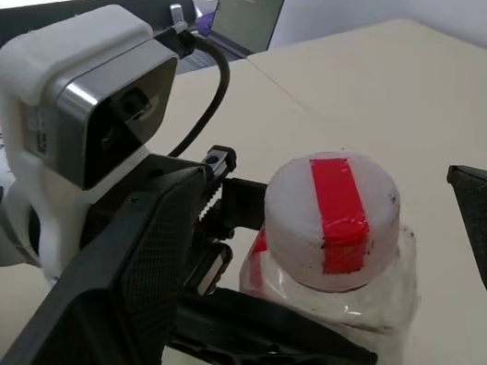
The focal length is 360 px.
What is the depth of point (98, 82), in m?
0.101
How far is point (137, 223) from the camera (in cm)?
6.9
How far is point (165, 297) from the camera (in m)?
0.073
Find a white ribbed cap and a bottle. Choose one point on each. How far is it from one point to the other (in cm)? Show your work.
White ribbed cap: at (330, 203), depth ≈ 8.9 cm
Bottle: at (333, 254), depth ≈ 8.4 cm
Gap in the image plane ≈ 1.1 cm
Depth gap = 8.9 - 8.4 = 0.5 cm
Distance = √(gap in the image plane² + depth gap²) = √(1.1² + 0.5²) = 1.2 cm
